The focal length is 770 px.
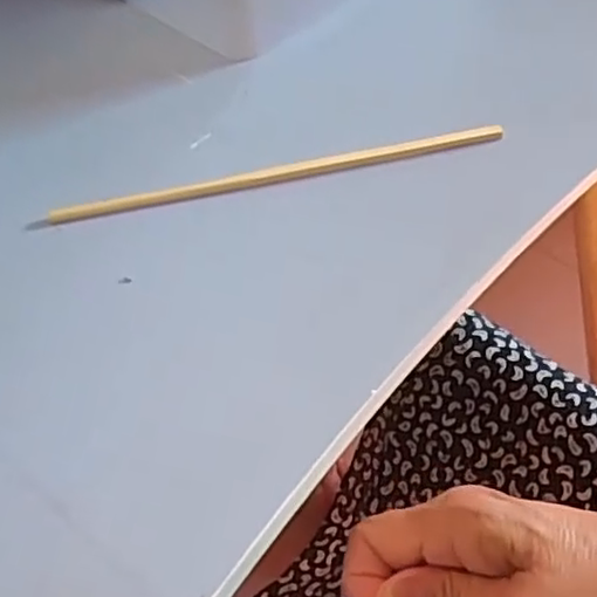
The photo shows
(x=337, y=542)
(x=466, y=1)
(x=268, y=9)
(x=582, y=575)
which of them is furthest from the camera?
(x=337, y=542)

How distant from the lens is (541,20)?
53.6 cm

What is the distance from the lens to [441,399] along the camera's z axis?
562 mm

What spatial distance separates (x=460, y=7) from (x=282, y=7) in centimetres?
14.2

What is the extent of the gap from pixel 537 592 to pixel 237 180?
0.755ft

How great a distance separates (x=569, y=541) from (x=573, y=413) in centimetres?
25.2

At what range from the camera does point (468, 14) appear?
1.741 feet

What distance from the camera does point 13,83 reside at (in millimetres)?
442

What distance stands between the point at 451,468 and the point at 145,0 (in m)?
0.37

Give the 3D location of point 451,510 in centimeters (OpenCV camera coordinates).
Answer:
(5.6, 7.8, 27.6)

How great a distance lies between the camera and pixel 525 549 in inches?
10.29

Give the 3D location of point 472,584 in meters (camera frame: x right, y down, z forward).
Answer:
(0.063, 0.104, 0.271)

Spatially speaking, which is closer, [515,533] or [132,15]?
[515,533]

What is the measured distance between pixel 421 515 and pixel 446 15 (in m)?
0.37

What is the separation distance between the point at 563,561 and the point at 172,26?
364 millimetres

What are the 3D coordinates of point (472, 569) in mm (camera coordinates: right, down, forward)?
(64, 99, 273)

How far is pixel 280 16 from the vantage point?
457mm

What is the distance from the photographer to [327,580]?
574 millimetres

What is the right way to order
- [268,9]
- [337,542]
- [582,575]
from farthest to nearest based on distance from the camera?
[337,542]
[268,9]
[582,575]

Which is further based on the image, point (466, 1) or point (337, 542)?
point (337, 542)

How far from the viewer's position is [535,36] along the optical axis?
0.54 m

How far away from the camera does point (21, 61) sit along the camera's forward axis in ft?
1.47

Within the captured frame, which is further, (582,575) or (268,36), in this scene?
(268,36)
